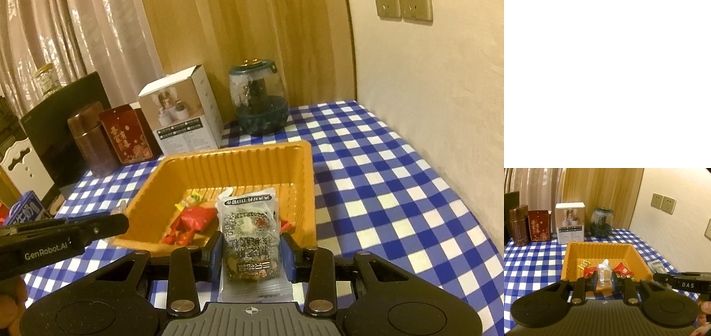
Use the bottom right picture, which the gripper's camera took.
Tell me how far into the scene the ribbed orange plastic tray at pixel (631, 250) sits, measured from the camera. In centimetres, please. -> 40.1 cm, roughly.
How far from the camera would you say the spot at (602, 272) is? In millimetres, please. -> 158 mm or so.
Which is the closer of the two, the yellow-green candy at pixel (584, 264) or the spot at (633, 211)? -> It's the yellow-green candy at pixel (584, 264).
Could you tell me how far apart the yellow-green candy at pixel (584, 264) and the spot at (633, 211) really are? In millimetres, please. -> 567 mm
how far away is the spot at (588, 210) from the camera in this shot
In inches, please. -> 21.2 in.
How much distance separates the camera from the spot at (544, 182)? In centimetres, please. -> Maybe 84.0 cm.
